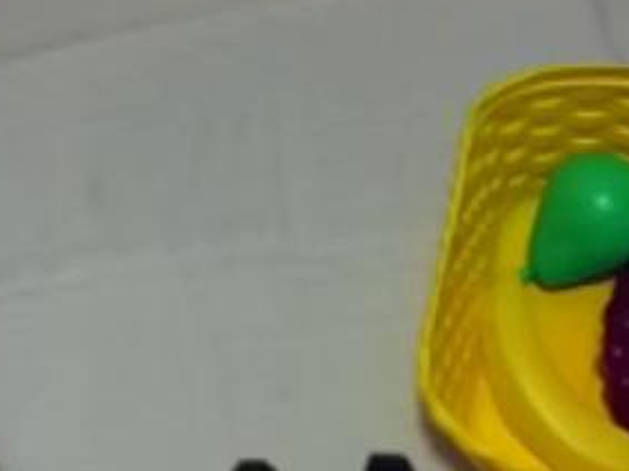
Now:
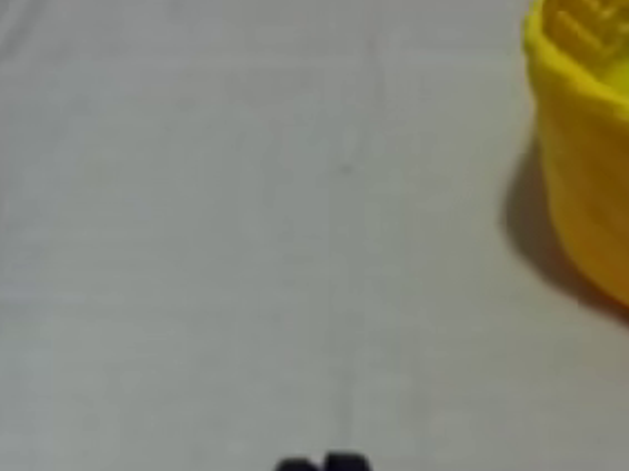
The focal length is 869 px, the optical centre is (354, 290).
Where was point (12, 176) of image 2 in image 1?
[10, 433]
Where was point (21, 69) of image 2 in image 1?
out of view
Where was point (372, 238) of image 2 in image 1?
[318, 464]
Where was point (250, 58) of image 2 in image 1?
[177, 261]
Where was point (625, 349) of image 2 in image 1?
out of view
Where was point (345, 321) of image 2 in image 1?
out of view
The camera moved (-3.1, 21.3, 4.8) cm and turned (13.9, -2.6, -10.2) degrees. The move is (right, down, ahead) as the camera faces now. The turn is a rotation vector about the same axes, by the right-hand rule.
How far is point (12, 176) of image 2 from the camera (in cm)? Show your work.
Same point in image 1: (10, 433)
Lens distortion: too large to triangulate
Estimated depth ≈ 39.5 cm
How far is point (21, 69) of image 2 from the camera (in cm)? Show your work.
Same point in image 1: out of view, so can't triangulate
Estimated depth ≈ 45.5 cm
